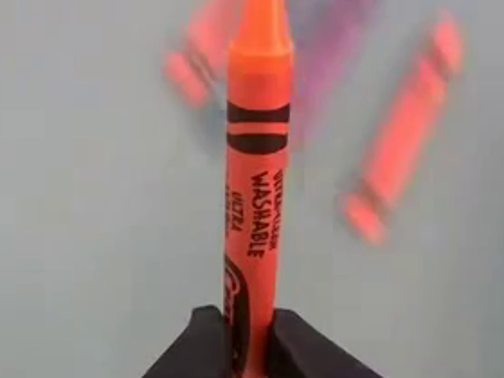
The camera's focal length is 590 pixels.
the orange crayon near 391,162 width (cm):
1.7
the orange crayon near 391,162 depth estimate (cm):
21.6
